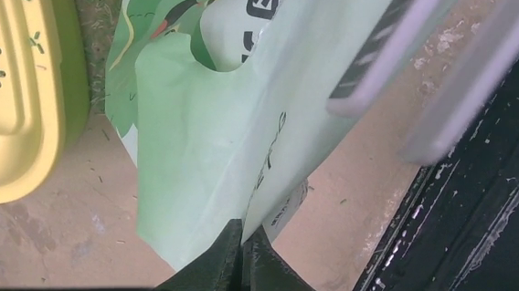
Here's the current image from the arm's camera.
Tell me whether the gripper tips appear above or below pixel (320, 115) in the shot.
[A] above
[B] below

B

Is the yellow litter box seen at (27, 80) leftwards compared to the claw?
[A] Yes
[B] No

A

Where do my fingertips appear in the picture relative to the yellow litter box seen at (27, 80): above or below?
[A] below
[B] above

A

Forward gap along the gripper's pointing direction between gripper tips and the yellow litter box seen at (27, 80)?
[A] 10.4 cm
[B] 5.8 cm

A

